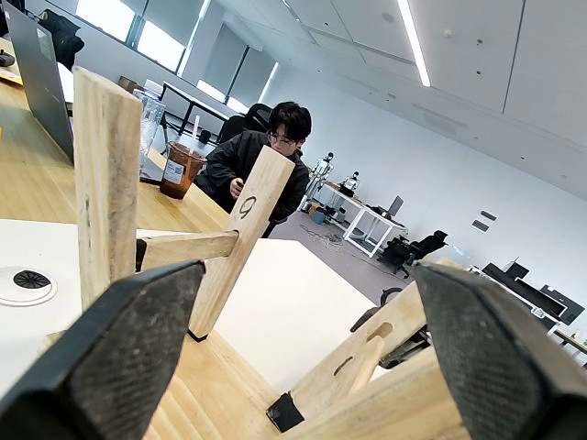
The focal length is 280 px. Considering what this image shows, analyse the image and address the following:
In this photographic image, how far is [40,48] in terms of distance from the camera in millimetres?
520

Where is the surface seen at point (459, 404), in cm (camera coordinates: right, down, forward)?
(3.8, 4.0, 6.8)

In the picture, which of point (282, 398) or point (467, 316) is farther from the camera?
point (282, 398)

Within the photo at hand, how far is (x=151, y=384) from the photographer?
0.065 m

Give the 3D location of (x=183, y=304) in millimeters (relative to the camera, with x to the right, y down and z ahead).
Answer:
(-35, 19, 81)

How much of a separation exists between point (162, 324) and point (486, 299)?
0.077m

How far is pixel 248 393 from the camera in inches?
11.00

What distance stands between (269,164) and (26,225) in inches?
12.89

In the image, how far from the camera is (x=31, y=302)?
0.265m

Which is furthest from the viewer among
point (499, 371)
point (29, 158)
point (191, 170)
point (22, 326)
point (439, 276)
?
point (191, 170)

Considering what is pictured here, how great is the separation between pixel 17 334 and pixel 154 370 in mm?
276

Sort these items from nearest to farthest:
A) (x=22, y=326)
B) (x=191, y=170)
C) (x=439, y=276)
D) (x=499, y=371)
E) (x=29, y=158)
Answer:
(x=499, y=371) < (x=439, y=276) < (x=22, y=326) < (x=29, y=158) < (x=191, y=170)

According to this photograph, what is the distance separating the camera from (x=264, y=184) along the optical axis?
0.256 metres

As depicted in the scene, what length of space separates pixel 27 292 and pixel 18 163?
0.343 metres

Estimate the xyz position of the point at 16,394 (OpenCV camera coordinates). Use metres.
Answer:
(-0.041, 0.022, 0.039)

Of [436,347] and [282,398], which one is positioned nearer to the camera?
[436,347]

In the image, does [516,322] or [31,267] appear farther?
[31,267]

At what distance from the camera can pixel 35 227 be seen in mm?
347

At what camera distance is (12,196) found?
1.291 feet

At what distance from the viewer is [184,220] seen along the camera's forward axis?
0.626 metres

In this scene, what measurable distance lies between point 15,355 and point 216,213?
0.570m

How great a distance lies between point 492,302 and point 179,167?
2.375 feet

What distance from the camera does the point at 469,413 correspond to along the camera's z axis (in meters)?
0.063
